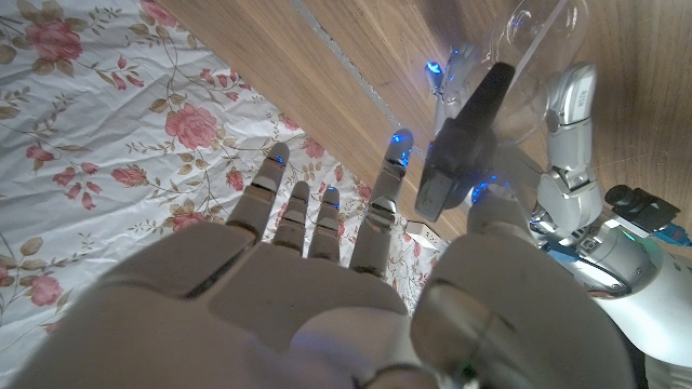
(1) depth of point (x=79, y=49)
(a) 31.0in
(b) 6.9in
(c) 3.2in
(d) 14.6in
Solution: (d) 14.6in
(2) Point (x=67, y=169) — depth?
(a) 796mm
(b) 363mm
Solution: (b) 363mm
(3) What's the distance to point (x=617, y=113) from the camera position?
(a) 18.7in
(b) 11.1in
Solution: (b) 11.1in
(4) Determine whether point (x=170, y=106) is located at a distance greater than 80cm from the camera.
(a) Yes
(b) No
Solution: (b) No
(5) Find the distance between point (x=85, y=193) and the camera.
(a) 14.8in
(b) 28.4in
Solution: (a) 14.8in
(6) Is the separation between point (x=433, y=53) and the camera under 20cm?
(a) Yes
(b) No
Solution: (b) No
